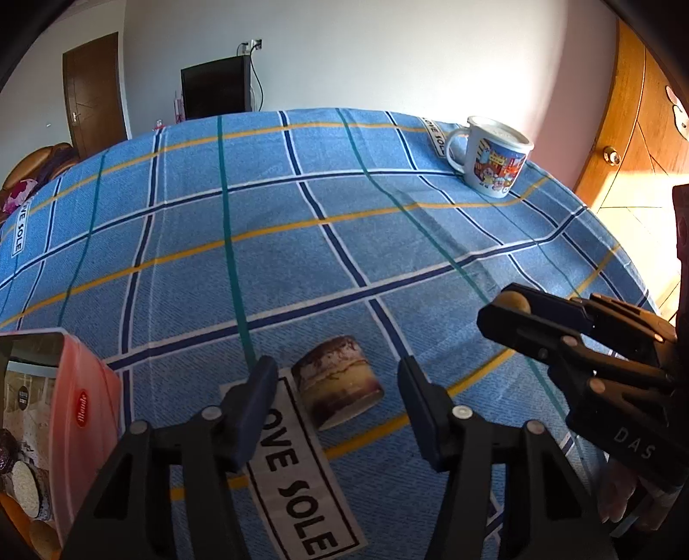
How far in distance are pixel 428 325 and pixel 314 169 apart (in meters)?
0.205

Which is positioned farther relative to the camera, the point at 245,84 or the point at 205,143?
the point at 245,84

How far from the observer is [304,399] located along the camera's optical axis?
9.7 centimetres

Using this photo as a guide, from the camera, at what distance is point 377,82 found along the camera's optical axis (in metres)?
0.863

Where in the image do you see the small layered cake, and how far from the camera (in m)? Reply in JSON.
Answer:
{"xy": [338, 388], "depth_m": 0.094}

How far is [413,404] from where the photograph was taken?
3.56 inches

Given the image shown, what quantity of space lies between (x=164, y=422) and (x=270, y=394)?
6.1cm

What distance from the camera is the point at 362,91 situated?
929 mm

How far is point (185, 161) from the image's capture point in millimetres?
221

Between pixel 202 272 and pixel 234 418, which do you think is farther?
pixel 202 272

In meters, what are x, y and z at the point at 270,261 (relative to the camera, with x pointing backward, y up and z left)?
(-0.177, 0.023, 0.046)

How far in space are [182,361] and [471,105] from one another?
1164 millimetres

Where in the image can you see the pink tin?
[86,401]

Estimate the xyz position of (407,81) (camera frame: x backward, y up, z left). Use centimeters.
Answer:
(-79.9, 88.9, -29.1)

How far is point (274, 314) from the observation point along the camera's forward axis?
148 millimetres

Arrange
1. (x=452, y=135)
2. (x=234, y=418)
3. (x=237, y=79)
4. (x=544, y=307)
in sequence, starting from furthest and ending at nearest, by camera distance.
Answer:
(x=237, y=79) > (x=452, y=135) > (x=544, y=307) > (x=234, y=418)

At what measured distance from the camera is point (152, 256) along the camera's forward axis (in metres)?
0.167

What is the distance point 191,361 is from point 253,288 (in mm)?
60

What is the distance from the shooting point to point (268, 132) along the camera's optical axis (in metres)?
0.256
